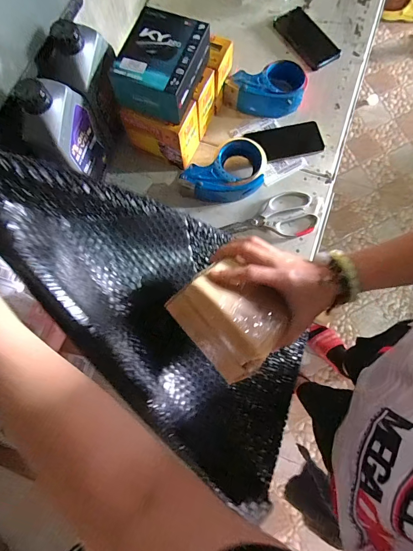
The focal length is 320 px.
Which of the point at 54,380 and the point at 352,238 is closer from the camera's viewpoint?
the point at 54,380

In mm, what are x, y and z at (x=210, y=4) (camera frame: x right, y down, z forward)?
(9, -661, 778)

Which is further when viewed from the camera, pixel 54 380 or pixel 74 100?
pixel 74 100

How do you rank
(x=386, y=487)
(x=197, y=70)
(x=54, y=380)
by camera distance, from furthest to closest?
(x=197, y=70) > (x=54, y=380) > (x=386, y=487)

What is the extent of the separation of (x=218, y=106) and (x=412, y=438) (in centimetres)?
65.9

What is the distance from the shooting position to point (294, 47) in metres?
0.722

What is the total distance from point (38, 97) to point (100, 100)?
13.0 centimetres

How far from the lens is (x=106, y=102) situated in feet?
1.807

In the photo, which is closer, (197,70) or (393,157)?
(197,70)

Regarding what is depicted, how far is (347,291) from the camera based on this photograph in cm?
37.7

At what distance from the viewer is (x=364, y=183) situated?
1500 mm

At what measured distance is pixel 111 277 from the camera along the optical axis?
44.5 cm

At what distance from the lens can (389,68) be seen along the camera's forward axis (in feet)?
5.616

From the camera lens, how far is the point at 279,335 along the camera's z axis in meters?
0.360

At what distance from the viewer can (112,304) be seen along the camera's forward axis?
0.431 meters

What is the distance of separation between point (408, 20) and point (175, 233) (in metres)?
2.210

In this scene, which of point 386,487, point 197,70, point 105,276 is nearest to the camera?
point 386,487

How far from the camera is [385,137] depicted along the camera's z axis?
1.579 m

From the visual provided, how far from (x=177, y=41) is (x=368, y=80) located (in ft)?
5.347

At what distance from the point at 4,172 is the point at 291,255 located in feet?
1.209

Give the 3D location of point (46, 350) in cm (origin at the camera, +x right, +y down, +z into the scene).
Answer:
(-13.8, 6.5, 27.5)

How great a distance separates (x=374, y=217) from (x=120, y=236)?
135.3 centimetres

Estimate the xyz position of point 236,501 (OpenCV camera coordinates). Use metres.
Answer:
(0.045, 0.332, 0.470)
